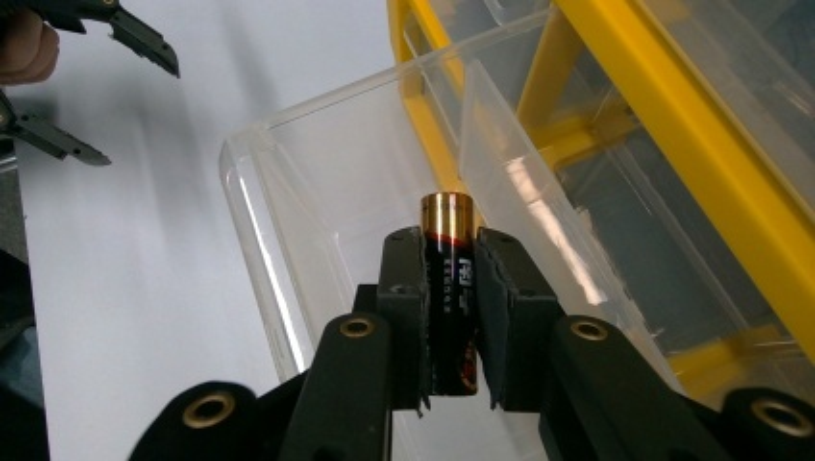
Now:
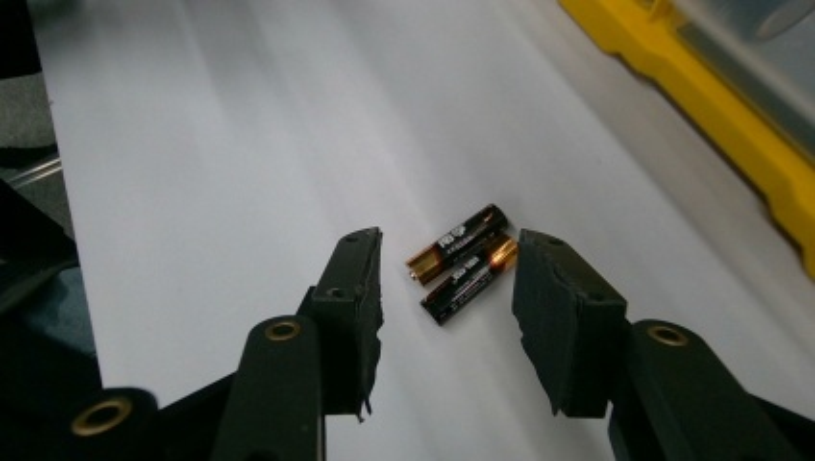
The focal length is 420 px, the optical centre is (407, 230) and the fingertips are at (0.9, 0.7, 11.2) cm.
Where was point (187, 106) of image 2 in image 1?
[139, 228]
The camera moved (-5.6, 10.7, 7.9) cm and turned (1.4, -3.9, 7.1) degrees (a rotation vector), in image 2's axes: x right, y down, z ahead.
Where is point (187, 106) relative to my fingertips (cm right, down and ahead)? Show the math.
In image 1: (139, 228)
Lens distortion: small
Without the rotation = (139, 228) rotated by (-1.4, 3.9, -7.1) degrees = (180, 268)
Disparity in y = 268 − 106 = 162 px
Pixels from centre = 268 − 230 = 38 px
Depth = (focal length × move down − pixels from centre × move ahead) ÷ disparity = (420 × 10.7 − 38 × 7.9) ÷ 162 = (4494 − 300.2) ÷ 162 = 4193.8 ÷ 162 = 25.9 cm
Right of the camera = (x − centre x) × depth ÷ focal length = (187 − 407) × 25.9 ÷ 420 = -13.6 cm
Down from the camera = (y − centre y) × depth ÷ focal length = (106 − 230) × 25.9 ÷ 420 = -7.6 cm
Offset = (right, down, depth) − fingertips = (-13.6, -7.6, 25.9) − (0.9, 0.7, 11.2) = (-14.5, -8.3, 14.7) cm
If I closed now, would that point be between the fingertips? no
